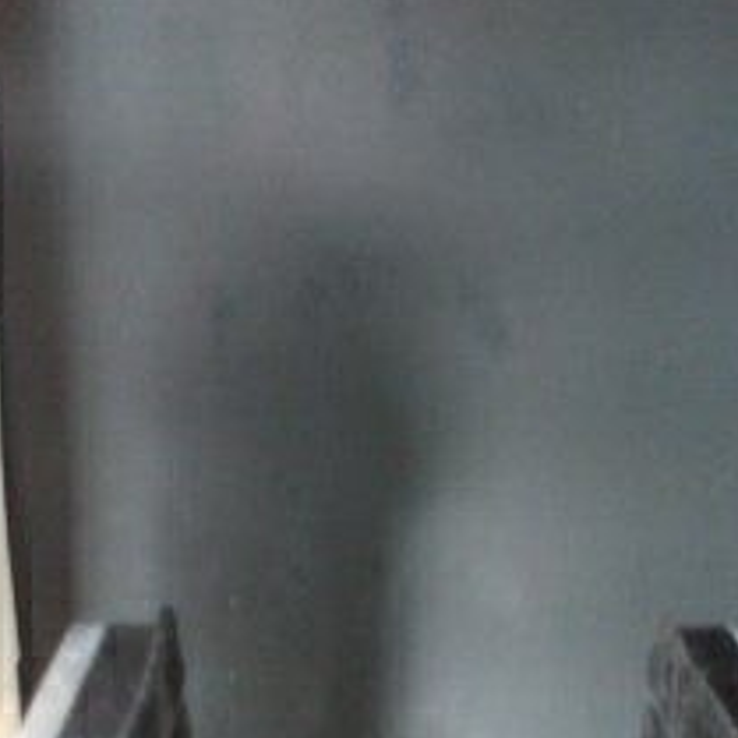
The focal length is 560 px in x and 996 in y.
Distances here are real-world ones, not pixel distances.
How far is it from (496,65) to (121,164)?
0.283ft

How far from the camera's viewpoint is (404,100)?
12.9 centimetres

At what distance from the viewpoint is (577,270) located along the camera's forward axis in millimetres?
138

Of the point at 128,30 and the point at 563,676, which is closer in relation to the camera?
the point at 128,30

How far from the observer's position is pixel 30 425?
13.5cm

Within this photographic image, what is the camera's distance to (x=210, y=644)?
0.147 meters

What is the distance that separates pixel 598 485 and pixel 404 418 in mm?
53

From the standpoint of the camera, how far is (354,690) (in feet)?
0.497

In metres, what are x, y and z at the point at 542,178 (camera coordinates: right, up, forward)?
(0.042, 0.026, 0.134)

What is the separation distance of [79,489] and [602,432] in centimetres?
13.2

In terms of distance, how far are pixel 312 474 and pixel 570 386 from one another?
6.7 centimetres

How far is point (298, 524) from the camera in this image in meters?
0.143

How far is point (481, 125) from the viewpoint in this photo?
13.1 cm

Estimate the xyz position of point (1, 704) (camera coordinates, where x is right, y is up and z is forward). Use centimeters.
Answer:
(-8.9, -4.6, 13.7)

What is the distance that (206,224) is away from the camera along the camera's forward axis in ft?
0.428

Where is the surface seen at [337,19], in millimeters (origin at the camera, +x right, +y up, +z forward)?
(-7, 44, 125)

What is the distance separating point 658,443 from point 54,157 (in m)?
0.152

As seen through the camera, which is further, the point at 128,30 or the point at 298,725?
the point at 298,725

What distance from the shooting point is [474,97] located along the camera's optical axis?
0.426 feet

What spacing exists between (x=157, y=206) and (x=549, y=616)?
0.116m
